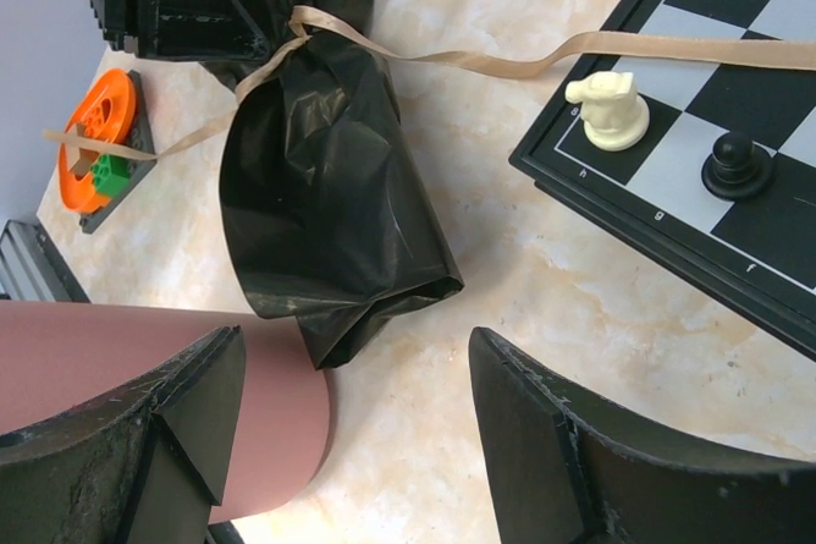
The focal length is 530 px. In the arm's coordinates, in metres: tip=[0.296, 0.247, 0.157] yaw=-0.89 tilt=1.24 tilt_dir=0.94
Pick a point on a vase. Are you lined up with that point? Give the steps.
Vase: at (33, 373)
Where the gripper would land if lowered vertically: (527, 374)
Error right in the image: about -0.139 m
Error up in the image: about -0.005 m
Image right, in the arm's axes = (cos(yaw), sin(yaw)) = (cos(-0.89), sin(-0.89)) = (0.629, -0.777)
Image up, in the arm's axes = (-sin(yaw), cos(yaw)) = (0.777, 0.629)
Move = error right * image right + error up * image up = -0.139 * (0.629, -0.777) + (-0.005) * (0.777, 0.629) = (-0.091, 0.105) m
Target = tip + move = (0.296, 0.247) + (-0.091, 0.105) = (0.205, 0.352) m
Length of the move = sqrt((-0.091)^2 + 0.105^2) = 0.139 m
Lined up (within 0.02 m)? 0.139 >= 0.02, so no
